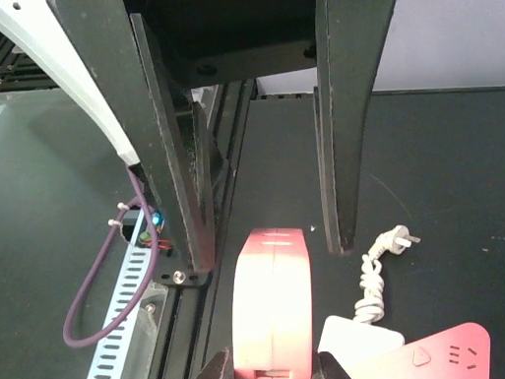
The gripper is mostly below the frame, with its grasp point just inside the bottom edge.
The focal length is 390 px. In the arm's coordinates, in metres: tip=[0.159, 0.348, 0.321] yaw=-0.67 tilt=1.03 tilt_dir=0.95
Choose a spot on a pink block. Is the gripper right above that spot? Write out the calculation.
Pink block: pixel (273, 284)
Spot straight below the gripper: (272, 371)
Gap right in the picture ~ 0.002 m
Gap up in the picture ~ 0.015 m
Picture right, in the arm's axes = (cos(yaw), sin(yaw)) = (cos(-0.67), sin(-0.67)) = (0.784, -0.621)
Picture up, in the arm's axes = (-sin(yaw), cos(yaw)) = (0.621, 0.784)
Move = gap right * picture right + gap up * picture up = 0.002 * (0.784, -0.621) + 0.015 * (0.621, 0.784) = (0.011, 0.011) m
New position = tip + move = (0.159, 0.348) + (0.011, 0.011) = (0.170, 0.359) m
Length of the move = sqrt(0.011**2 + 0.011**2) = 0.016 m
Lined up (within 0.02 m)? 0.016 < 0.02, so yes
